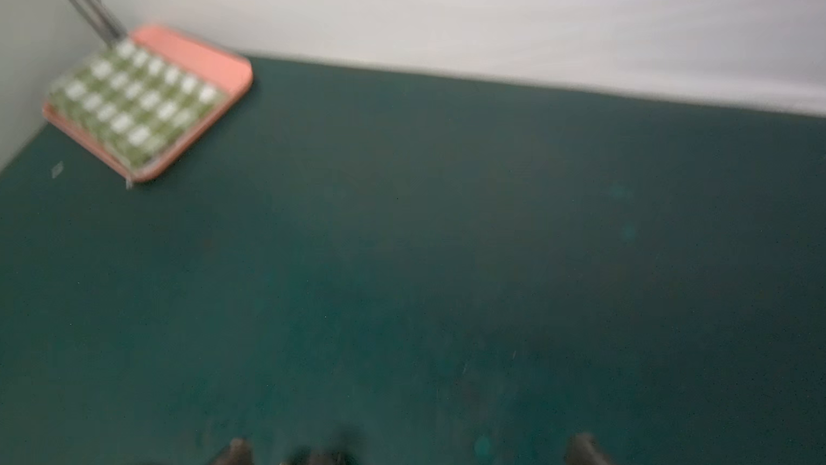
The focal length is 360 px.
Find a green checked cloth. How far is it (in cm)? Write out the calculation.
Position in the image: (129, 96)
Endpoints: (99, 142), (165, 60)
Size in the image = √((165 − 99)² + (142 − 60)²) = 105 px
Physical size ≈ 16.2 cm
Distance from the camera = focal length × physical size ÷ size in the image = 360 × 16.2 ÷ 105 = 55.5 cm
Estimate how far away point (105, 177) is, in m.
0.500
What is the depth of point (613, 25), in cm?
37.2
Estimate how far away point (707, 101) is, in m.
0.404
